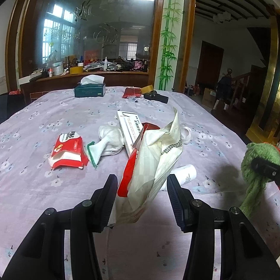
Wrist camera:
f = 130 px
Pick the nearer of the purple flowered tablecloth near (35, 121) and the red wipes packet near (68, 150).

The red wipes packet.

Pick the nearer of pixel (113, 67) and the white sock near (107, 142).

The white sock near (107, 142).

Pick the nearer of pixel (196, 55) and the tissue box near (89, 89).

The tissue box near (89, 89).

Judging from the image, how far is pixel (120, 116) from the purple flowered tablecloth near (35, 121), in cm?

34.3 centimeters.

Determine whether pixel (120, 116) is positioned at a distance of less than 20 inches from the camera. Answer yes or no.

Yes.

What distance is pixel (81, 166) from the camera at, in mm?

214 millimeters.

